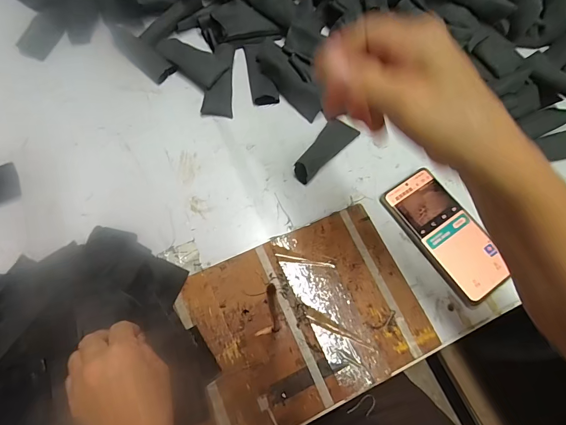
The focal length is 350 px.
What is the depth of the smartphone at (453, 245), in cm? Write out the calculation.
Edge pixels: (401, 180), (494, 290)
True span across the line of sight ≈ 16.7 cm
Span in pixels = √((494 − 401)² + (290 − 180)²) = 144 px
Distance from the camera = focal length × true span / span in pixels = 350 × 16.7 / 144 = 40.6 cm
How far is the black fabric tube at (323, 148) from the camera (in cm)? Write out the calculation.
Edge pixels: (295, 176), (349, 125)
True span across the line of sight ≈ 9.2 cm
Span in pixels = √((349 − 295)² + (176 − 125)²) = 74 px
Distance from the camera = focal length × true span / span in pixels = 350 × 9.2 / 74 = 43.5 cm
